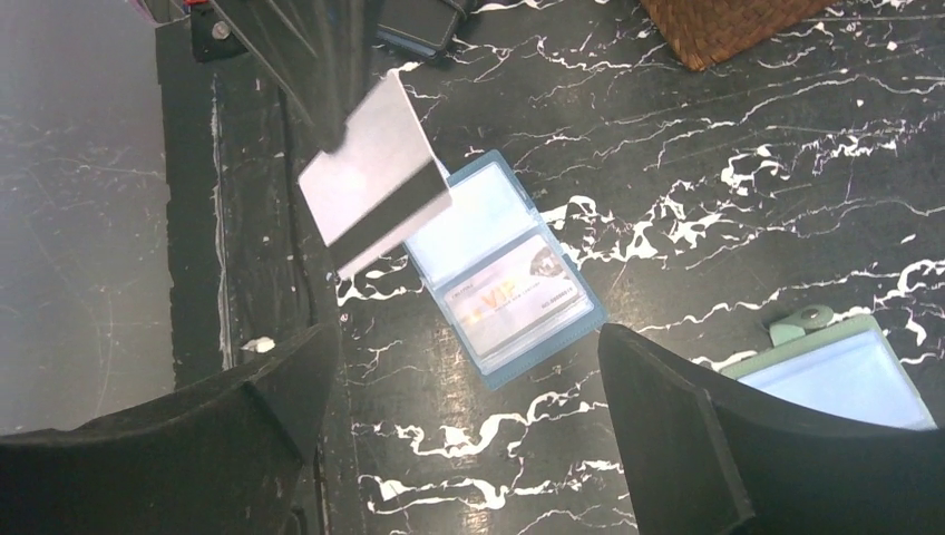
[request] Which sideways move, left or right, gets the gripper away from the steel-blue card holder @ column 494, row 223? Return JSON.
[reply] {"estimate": "left"}
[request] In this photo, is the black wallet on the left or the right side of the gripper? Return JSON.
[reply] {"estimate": "left"}
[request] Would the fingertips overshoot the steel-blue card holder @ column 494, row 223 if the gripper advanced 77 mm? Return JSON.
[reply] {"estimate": false}
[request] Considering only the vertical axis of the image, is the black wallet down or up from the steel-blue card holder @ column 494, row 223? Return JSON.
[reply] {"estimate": "up"}
